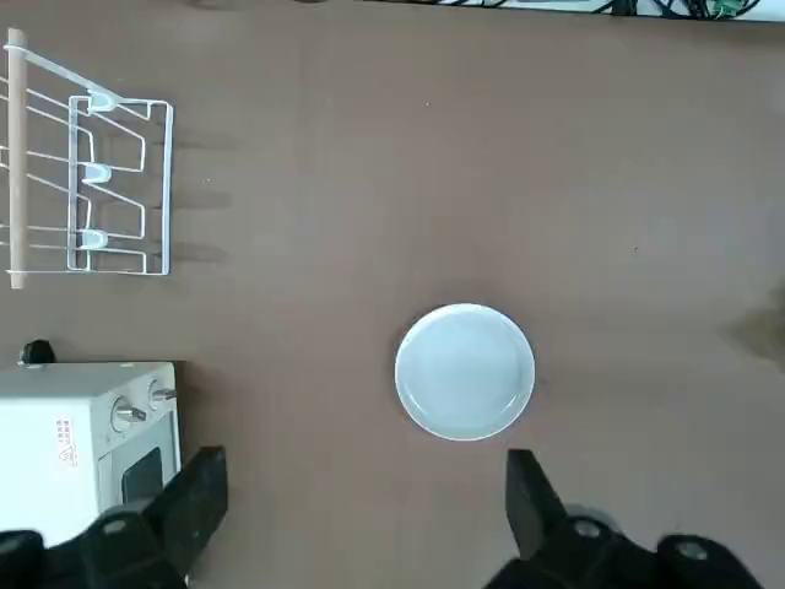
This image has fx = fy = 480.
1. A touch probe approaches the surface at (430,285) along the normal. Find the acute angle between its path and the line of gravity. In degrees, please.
0
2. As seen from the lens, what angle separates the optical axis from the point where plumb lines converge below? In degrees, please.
4
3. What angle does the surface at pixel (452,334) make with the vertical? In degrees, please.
87
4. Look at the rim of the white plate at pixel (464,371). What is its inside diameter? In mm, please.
169
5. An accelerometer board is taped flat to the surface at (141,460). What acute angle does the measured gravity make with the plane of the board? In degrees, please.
4
